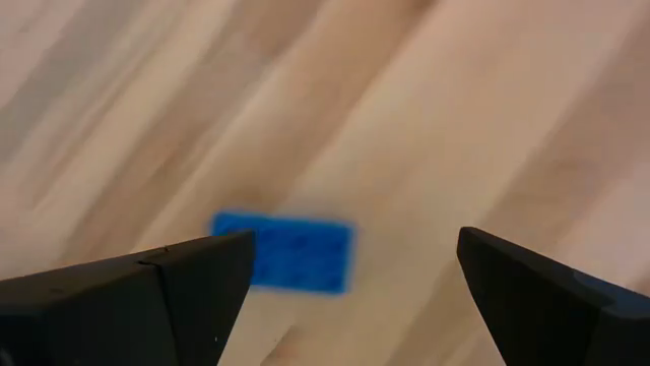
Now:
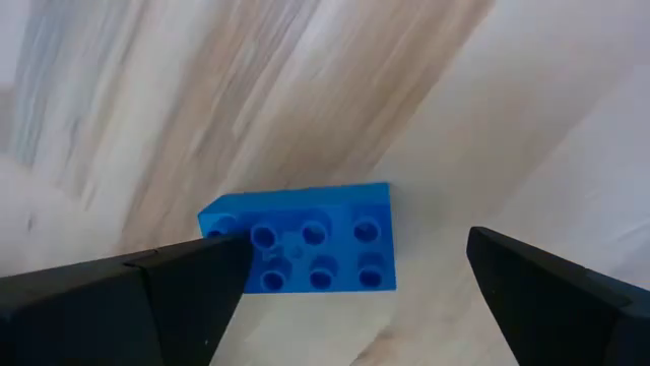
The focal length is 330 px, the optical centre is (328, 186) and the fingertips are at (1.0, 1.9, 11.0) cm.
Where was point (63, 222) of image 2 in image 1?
[6, 233]
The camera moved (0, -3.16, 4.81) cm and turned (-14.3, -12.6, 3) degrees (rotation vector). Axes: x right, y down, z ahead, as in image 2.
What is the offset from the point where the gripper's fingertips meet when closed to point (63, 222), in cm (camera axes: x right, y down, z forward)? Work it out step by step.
In image 1: (6, 233)
Lens distortion: small
Corrected for the turn = (6, 233) rotated by (14.3, 12.6, -3) degrees = (126, 161)
Shift in x = 126 - 63 = 63 px
Pixels from centre = 126 - 328 = -202 px
Depth = (focal length * move right - pixels from centre * move ahead) / shift = (330 * 0 - (-202) * 4.81) / 63 = (0 - (-971.62)) / 63 = 971.62 / 63 = 15.4 cm
Right of the camera = (x - centre x) * depth / focal length = (63 - 328) * 15.4 / 330 = -12.4 cm
Down from the camera = (y - centre y) * depth / focal length = (222 - 186) * 15.4 / 330 = 1.7 cm
Offset = (right, down, depth) - fingertips = (-12.4, 1.7, 15.4) - (1.0, 1.9, 11.0) = (-13.4, -0.2, 4.4) cm
Would the fingertips close on that exact spot? no
